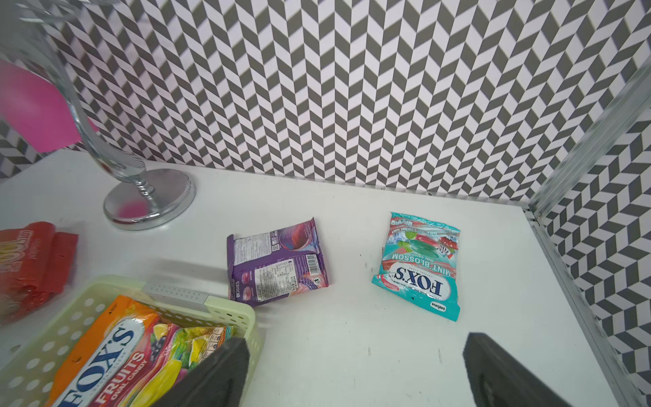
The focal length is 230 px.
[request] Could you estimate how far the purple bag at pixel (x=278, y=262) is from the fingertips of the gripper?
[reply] roughly 11.9 inches
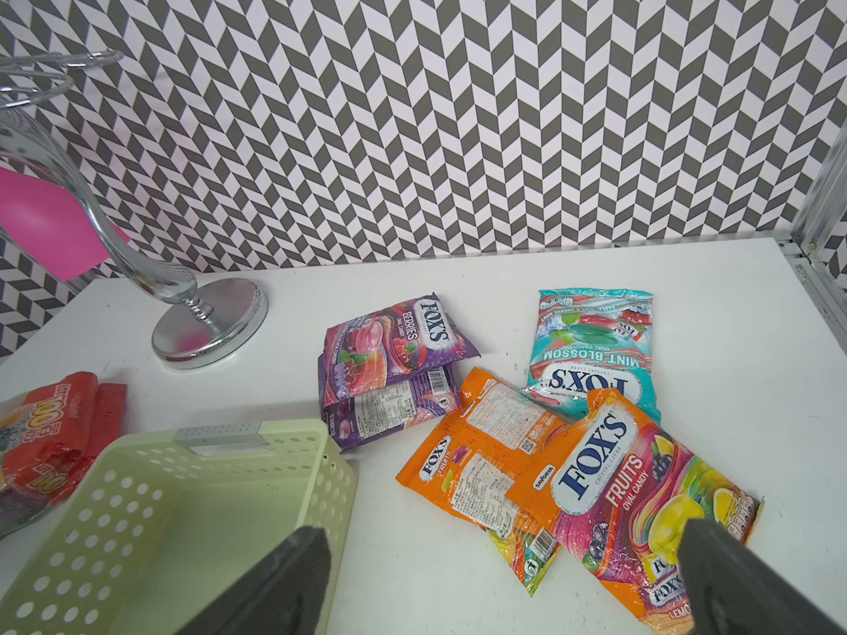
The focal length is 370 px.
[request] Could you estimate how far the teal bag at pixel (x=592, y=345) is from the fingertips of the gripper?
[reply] roughly 12.9 inches
